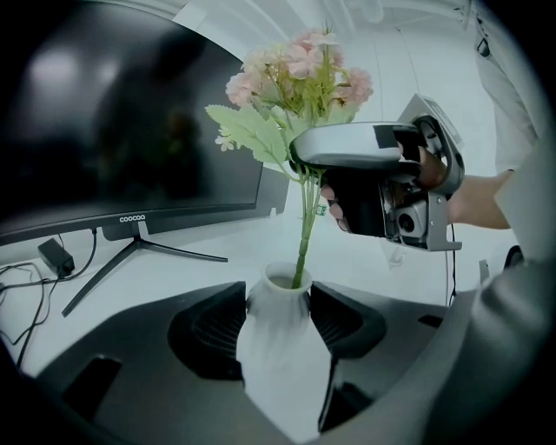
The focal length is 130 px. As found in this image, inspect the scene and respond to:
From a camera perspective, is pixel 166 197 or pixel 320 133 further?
pixel 166 197

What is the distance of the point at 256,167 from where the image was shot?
13.57 inches

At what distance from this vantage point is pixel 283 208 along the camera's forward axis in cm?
78.9

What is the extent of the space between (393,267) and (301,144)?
1.029 meters

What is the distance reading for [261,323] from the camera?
82mm

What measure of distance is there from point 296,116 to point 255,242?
0.350 meters

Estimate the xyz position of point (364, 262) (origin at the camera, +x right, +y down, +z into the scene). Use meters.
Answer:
(0.282, 0.136, 0.374)

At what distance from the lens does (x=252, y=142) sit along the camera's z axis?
0.088 meters

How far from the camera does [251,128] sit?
0.266ft

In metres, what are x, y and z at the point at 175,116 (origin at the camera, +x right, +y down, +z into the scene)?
(-0.168, -0.171, 0.145)

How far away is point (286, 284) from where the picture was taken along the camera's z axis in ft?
0.315

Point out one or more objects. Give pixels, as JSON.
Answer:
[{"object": "blooms", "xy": [295, 65]}, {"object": "stem", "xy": [306, 235]}, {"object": "vase", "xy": [279, 348]}]

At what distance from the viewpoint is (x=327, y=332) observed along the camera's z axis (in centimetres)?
7.1

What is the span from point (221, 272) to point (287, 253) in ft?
0.613

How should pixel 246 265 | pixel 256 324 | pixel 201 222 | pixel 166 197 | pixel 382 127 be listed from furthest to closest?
pixel 201 222 → pixel 246 265 → pixel 166 197 → pixel 256 324 → pixel 382 127

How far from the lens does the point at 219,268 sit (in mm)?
253

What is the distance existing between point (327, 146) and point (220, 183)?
0.856 feet

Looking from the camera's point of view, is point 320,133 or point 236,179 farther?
point 236,179
